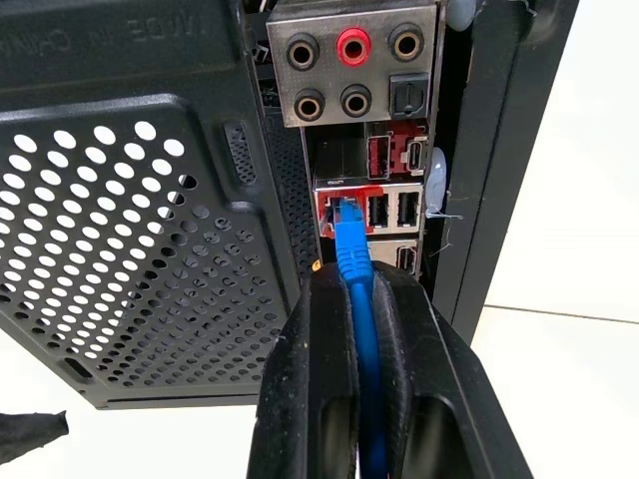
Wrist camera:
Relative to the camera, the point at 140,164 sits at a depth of 10.6 centimetres.
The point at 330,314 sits 6.9 centimetres from the camera.
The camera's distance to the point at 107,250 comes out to 13.0 centimetres.
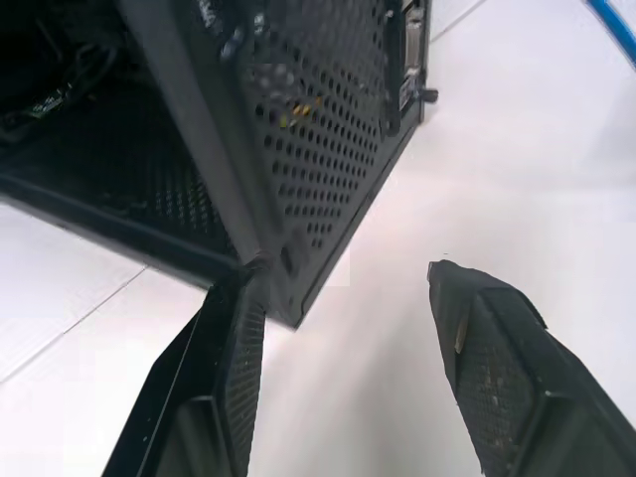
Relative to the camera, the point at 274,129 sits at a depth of 12.7 centimetres.
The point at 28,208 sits 27.3 centimetres from the camera.
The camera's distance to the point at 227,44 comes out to 9.9 centimetres.
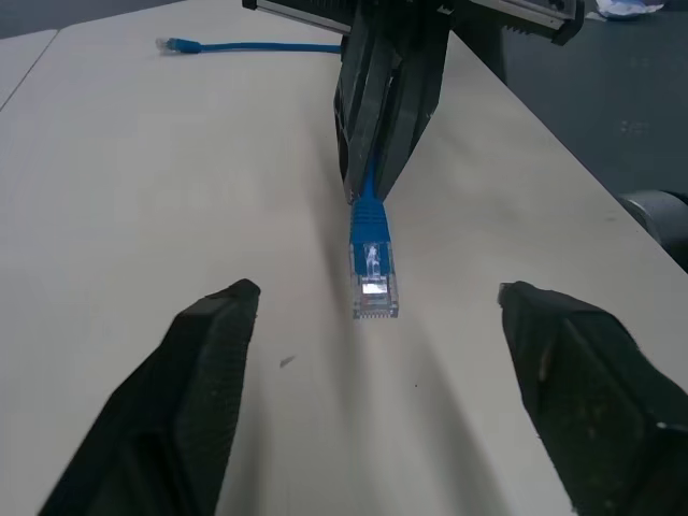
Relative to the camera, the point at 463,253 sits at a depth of 18.6 centimetres.
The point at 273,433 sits 14.6 centimetres from the camera.
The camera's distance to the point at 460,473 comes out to 13.0 centimetres.
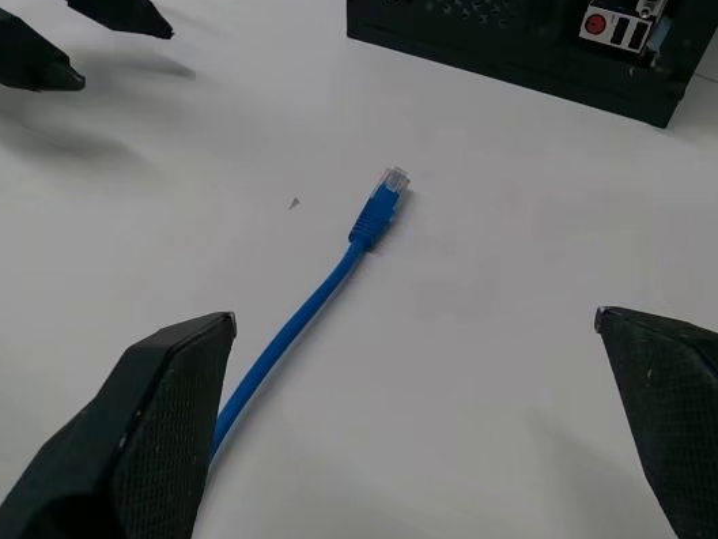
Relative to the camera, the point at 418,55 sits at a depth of 31.4 centimetres.
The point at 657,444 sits 8.1 centimetres from the camera.
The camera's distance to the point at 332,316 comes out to 18.5 centimetres.
